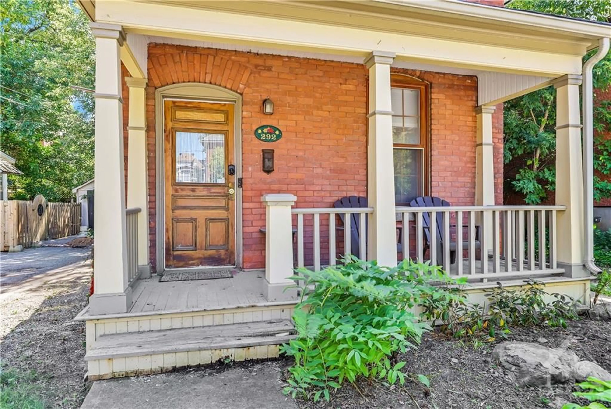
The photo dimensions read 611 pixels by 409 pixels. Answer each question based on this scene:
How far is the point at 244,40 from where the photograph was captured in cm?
289

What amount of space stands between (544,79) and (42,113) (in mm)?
13696

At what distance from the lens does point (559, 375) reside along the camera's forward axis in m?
2.37

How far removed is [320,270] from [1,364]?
280 cm

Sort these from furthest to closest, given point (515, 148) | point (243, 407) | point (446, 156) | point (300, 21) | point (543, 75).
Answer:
1. point (515, 148)
2. point (446, 156)
3. point (543, 75)
4. point (300, 21)
5. point (243, 407)

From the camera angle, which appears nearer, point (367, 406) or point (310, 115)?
point (367, 406)

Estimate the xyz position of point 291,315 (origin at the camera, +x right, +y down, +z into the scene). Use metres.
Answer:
(-0.12, 0.95, 2.96)

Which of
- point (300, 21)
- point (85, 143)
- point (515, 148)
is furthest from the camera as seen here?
point (85, 143)

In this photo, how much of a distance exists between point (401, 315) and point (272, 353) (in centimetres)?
110

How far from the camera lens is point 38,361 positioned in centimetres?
281

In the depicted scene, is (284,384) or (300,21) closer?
(284,384)

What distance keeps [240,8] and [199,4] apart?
325mm

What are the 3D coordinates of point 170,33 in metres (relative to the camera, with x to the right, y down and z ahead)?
(-1.08, -1.37, 2.75)

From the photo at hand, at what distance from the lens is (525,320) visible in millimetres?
3287

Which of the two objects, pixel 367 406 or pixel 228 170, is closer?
pixel 367 406

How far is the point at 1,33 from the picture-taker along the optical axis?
8.02 meters

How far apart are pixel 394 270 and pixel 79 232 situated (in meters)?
13.3

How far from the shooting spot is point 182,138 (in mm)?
4078

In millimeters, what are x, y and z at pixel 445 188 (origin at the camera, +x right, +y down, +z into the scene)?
(1920, -218, 4715)

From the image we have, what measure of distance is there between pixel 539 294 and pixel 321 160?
2.71m

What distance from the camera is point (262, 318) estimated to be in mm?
2887

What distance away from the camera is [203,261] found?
4.13 metres

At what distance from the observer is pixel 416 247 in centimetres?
378
